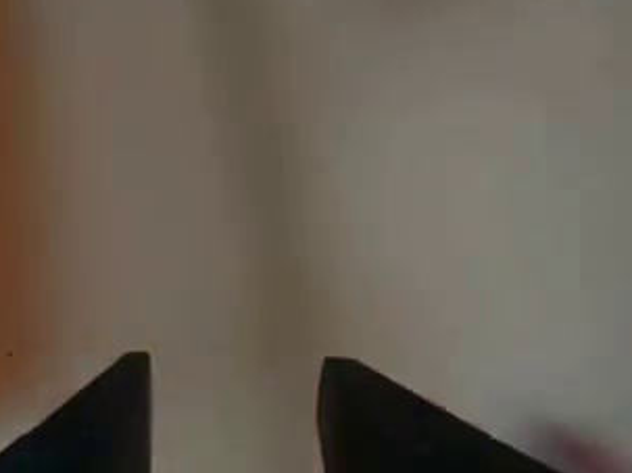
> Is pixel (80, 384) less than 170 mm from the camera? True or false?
false
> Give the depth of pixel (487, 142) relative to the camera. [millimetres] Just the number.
230
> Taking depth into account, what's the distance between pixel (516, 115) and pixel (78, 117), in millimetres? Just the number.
145
